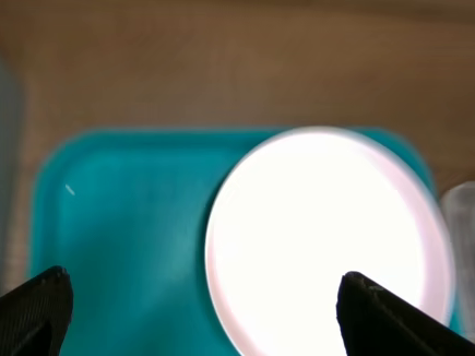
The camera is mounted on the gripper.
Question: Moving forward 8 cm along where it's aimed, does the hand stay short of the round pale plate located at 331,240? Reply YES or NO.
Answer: YES

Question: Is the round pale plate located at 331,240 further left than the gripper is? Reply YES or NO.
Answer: NO

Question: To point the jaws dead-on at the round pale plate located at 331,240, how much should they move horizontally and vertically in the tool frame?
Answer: 9.5 cm to the right, 10.1 cm down

